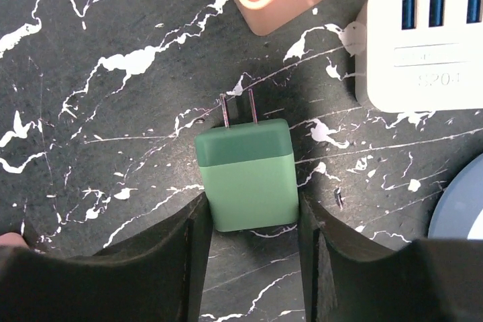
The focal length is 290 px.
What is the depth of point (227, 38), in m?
0.14
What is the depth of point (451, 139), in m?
0.14
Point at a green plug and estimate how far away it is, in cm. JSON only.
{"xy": [245, 151], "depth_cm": 12.3}
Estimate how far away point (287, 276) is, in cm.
16.3
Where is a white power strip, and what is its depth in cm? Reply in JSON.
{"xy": [456, 64], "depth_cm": 10.5}
